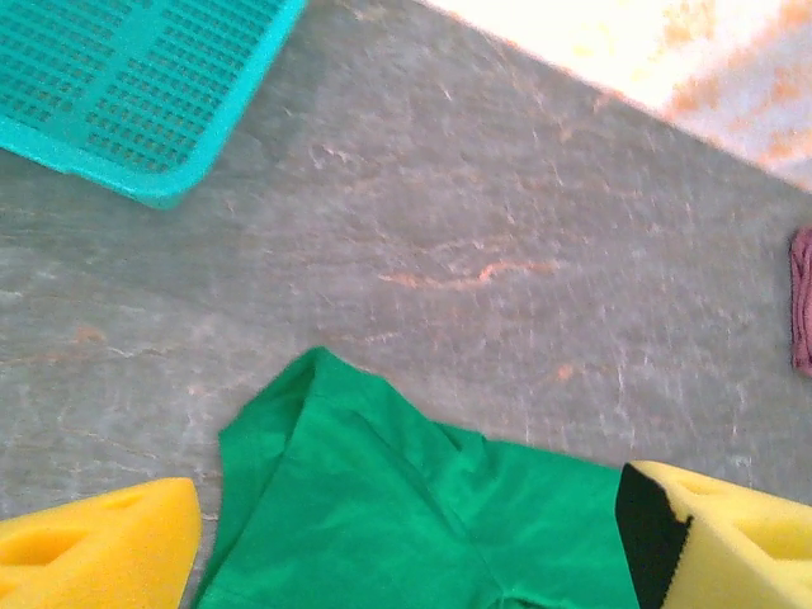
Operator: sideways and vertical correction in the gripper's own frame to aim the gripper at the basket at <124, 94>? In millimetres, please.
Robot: Aligning the claw with the basket at <124, 94> in the gripper's own frame takes 225 millimetres to the left and 52 millimetres up.
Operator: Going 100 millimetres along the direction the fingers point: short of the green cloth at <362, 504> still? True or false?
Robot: True.
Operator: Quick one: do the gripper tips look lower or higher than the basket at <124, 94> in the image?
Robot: In the image, the gripper tips appear lower than the basket at <124, 94>.
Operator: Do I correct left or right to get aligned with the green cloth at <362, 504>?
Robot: Compared with the jaws, the green cloth at <362, 504> is off to the left.
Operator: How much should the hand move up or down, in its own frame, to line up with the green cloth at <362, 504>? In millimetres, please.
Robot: In the tool frame, the vertical correction needed to align with the green cloth at <362, 504> is 209 millimetres down.
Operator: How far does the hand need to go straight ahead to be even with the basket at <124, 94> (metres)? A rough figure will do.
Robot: The remaining forward travel before the fingers are even with the basket at <124, 94> is 0.35 metres.
